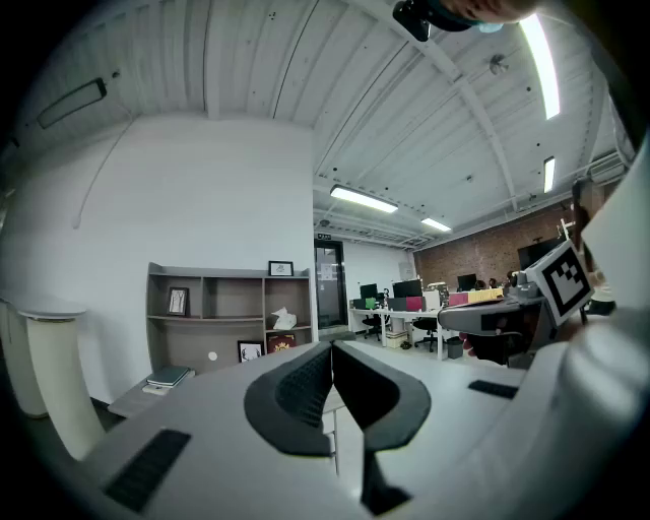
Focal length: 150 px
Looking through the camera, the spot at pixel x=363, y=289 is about 142.1 in away.
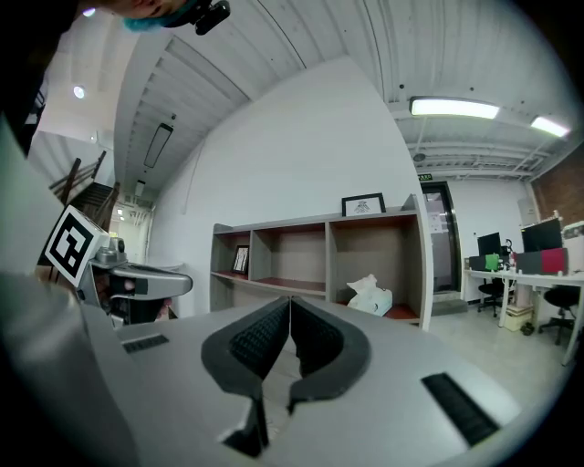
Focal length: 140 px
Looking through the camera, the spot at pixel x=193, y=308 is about 37.7 in away.
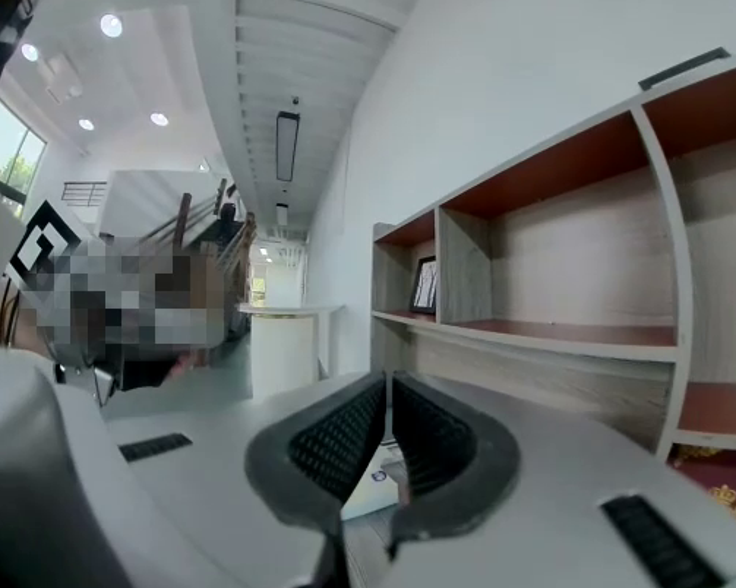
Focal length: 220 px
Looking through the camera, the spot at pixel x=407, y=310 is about 24.4 in away.
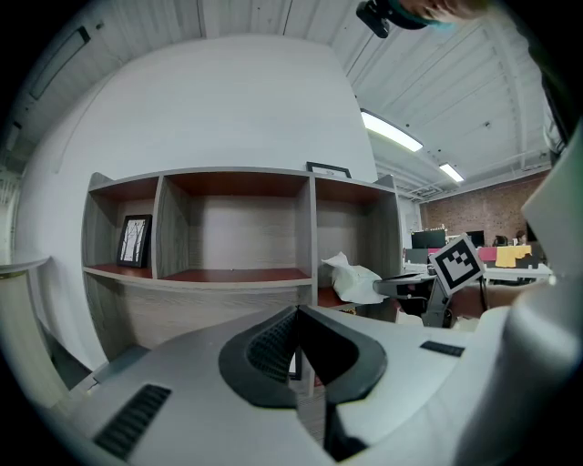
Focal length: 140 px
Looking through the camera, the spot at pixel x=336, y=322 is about 2.9 in away.
